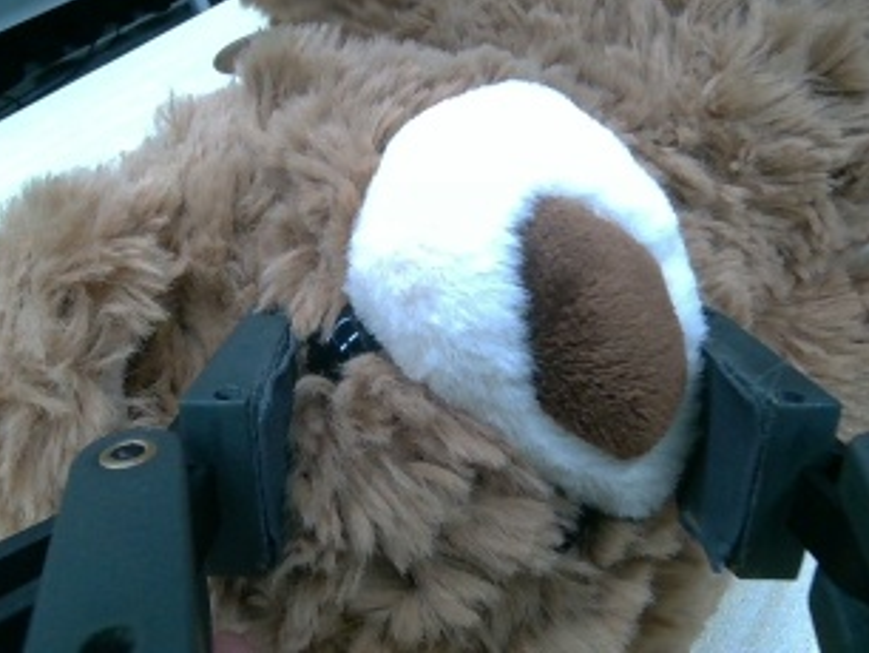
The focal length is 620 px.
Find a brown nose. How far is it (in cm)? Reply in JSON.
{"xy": [606, 333], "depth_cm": 7.8}
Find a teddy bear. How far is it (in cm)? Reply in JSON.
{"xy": [509, 163], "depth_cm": 8.5}
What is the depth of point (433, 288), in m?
0.081
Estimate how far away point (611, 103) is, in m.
0.135
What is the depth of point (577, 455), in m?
0.082
